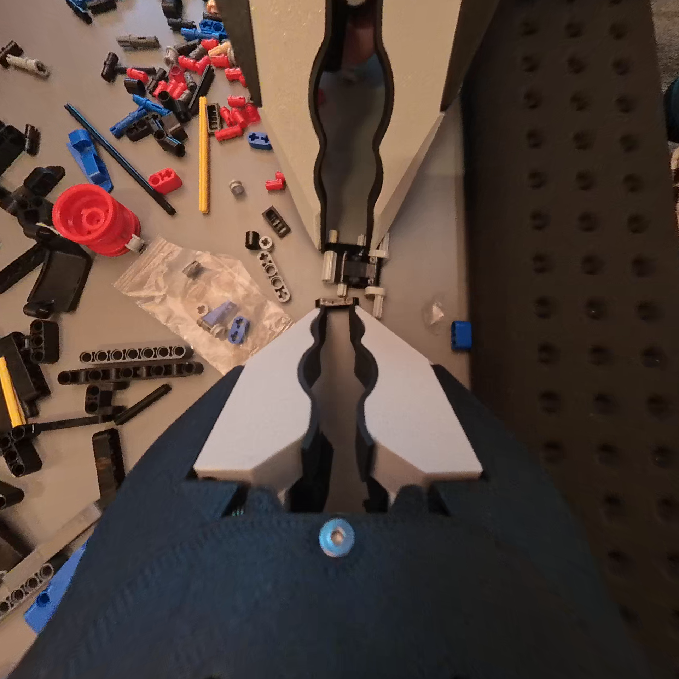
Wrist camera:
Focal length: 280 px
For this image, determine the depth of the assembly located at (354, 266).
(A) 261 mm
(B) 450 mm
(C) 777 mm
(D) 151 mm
D
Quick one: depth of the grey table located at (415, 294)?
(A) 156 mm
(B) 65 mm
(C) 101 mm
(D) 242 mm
A
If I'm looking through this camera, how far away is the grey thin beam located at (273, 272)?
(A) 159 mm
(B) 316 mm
A
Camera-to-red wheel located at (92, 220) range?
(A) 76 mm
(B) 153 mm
B
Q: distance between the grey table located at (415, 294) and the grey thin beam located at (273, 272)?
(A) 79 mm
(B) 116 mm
A
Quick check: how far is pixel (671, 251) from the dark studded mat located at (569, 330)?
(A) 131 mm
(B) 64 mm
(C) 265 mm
B
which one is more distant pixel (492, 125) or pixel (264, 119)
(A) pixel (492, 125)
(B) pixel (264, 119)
A
